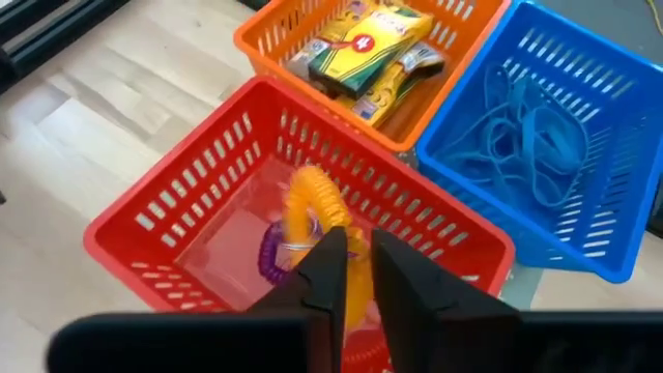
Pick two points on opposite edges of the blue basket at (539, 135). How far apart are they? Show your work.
Physical span ≈ 11.5 cm
Opposite edges: (451, 93), (651, 196)
Span in the image = √((651 - 451)² + (196 - 93)²) = 225 px
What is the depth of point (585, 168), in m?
0.223
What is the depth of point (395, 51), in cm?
21.6
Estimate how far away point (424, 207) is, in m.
0.170
